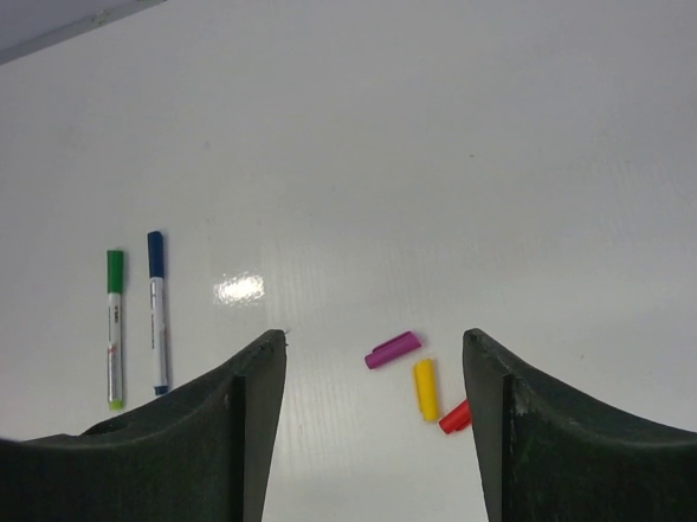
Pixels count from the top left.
Which direction in the camera image, left or right, would you advise sending the gripper so it ends up nearer the green cap located at [115, 257]?
left
Is the statement 'the green cap located at [115, 257] is to the right of the gripper, as the camera sees it' false or true?
false
